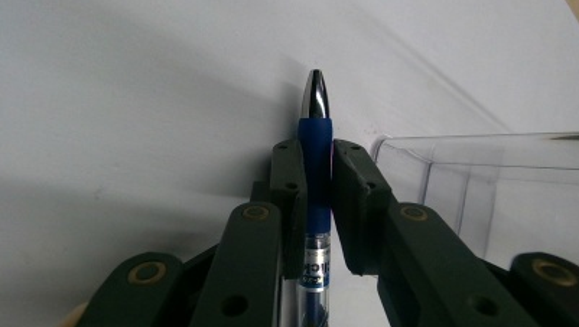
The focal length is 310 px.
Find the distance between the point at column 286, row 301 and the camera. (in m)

Somewhere near 0.103 m.

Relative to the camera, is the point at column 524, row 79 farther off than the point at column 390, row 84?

yes

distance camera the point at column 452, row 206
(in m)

Around 0.178 m.

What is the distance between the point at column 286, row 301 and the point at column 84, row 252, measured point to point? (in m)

The distance is about 0.061 m.

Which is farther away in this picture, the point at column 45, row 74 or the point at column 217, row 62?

the point at column 217, row 62

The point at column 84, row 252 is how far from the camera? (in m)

Somewhere near 0.079 m.

